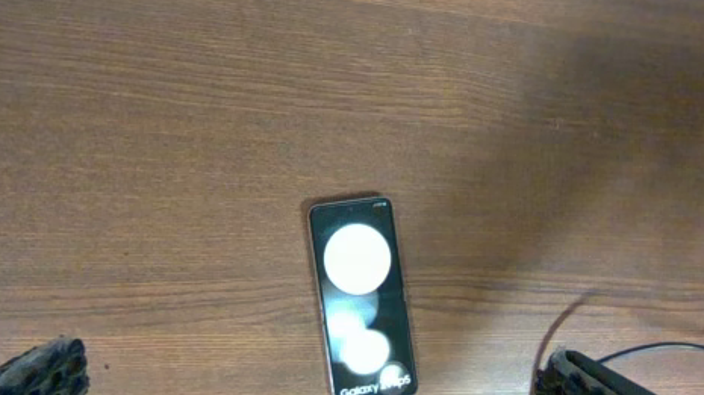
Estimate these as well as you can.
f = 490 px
Which one is closer up, pixel <165, 26> or pixel <677, 161>? Format: JSON
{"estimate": "pixel <165, 26>"}
How far away does pixel <650, 41> sit from the point where this was shot, in cm? A rough figure will do. Format: JSON
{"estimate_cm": 52}
Give the depth of pixel <323, 170> relative to the camera. Answer in cm. A rough figure will do. Format: JSON
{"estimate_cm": 41}
Pixel <35, 265> — depth, in cm? A rough figure will do. Format: JSON
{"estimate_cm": 34}
Is the separation between pixel <486, 312> and the camera under 20 cm? Format: JSON
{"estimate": false}
